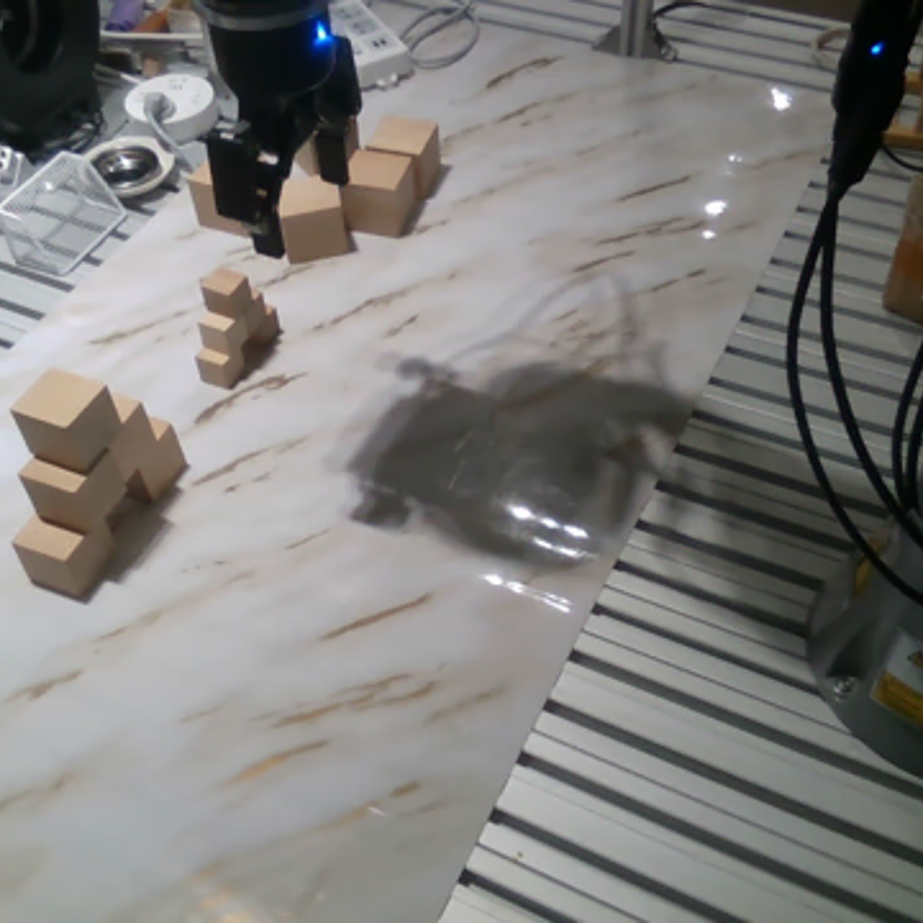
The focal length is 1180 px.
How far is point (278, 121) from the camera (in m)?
0.755
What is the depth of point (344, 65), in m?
0.806
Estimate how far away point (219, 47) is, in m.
0.722
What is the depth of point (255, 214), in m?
0.761
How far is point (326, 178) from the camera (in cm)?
86.6
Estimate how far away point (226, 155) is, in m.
0.733
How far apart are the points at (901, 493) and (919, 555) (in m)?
0.040
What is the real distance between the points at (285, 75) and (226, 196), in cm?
8.8
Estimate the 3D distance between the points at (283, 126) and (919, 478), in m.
0.452
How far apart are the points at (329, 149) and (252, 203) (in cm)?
11.5
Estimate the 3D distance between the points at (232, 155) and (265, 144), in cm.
3.6
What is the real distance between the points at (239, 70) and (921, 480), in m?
0.481
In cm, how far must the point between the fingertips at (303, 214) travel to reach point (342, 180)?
4.3
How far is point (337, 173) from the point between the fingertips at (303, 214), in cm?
4.3
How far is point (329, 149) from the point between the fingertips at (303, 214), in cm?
5.0
